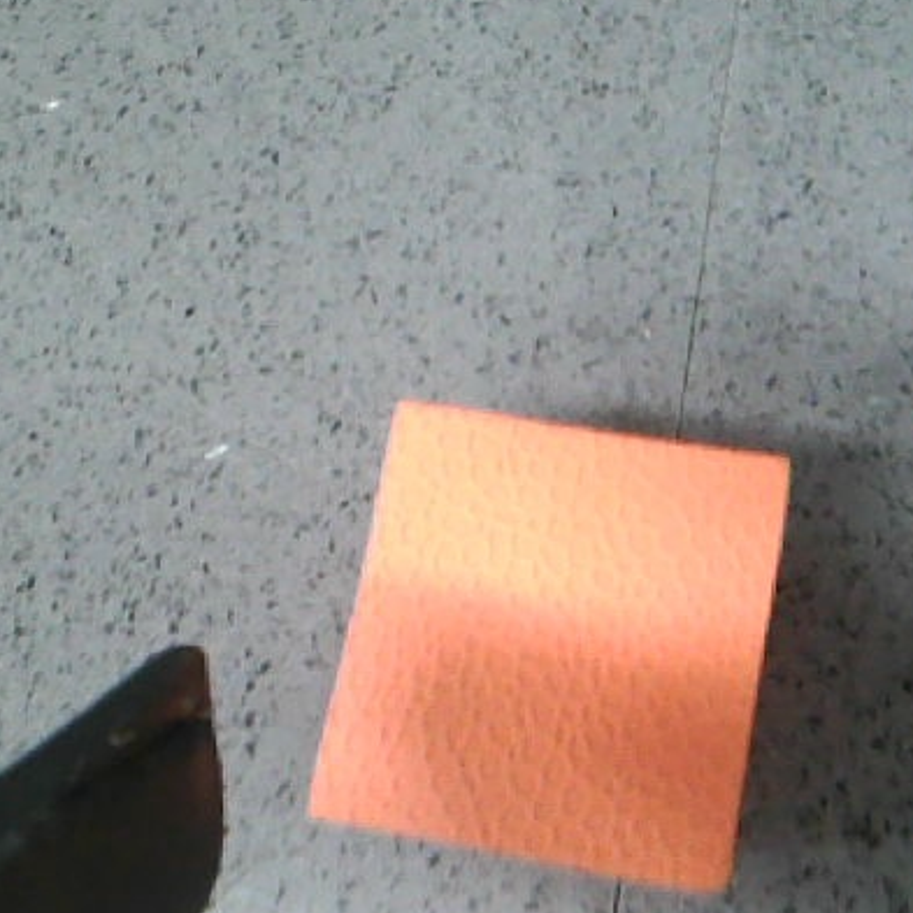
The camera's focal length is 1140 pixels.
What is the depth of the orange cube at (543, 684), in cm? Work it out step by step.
Actual size: about 5.9 cm
Edge pixels: (518, 854), (582, 429)
Size in pixels = sqrt((582 - 518)^2 + (854 - 429)^2) = 430 px
Depth = focal length * actual size / size in pixels = 1140 * 5.9 / 430 = 15.6 cm
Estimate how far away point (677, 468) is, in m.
0.168
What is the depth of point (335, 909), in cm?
21.1
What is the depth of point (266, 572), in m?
0.230
